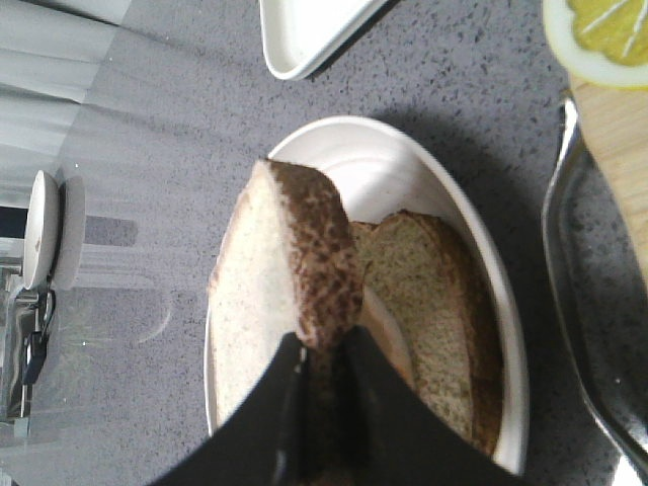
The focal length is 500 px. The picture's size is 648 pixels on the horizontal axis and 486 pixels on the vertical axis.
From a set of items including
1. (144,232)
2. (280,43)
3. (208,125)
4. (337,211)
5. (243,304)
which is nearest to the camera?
(337,211)

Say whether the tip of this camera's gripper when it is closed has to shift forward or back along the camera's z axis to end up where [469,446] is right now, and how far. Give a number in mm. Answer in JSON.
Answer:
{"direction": "back", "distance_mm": 48}

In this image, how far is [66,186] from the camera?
0.86 metres

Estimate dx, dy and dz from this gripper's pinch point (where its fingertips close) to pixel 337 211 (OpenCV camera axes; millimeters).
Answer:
(1, -37, 1)

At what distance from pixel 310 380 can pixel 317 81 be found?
0.20 m

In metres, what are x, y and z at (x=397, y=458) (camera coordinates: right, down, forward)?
(0.010, 0.030, 0.065)

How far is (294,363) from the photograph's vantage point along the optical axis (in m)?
0.10

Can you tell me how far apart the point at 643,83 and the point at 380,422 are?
4.09 inches

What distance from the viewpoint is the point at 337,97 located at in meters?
0.25

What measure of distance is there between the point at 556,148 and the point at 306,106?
0.15 m

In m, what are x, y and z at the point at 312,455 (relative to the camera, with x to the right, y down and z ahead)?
(-0.001, 0.038, 0.085)

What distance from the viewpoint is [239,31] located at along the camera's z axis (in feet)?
1.16

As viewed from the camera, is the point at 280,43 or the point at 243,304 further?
the point at 280,43

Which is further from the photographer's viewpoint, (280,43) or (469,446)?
(280,43)

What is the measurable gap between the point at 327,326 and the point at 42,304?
957 mm

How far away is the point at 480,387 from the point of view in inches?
5.76

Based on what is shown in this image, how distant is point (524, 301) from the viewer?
15.6 centimetres

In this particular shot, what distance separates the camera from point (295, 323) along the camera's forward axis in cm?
11.1

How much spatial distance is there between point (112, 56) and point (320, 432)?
27.51 inches

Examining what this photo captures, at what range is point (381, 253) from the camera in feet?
0.59

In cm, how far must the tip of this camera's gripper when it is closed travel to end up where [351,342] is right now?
1.7

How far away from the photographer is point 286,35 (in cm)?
29.3

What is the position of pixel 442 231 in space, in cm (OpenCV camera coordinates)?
(4.0, 0.0, 16.5)

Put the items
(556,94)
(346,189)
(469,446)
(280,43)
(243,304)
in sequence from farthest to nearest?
(280,43), (346,189), (243,304), (556,94), (469,446)

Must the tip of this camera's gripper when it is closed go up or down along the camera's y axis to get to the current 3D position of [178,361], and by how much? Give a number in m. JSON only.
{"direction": "down", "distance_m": 0.065}

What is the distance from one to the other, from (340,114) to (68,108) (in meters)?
0.75

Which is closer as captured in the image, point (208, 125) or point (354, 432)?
point (354, 432)
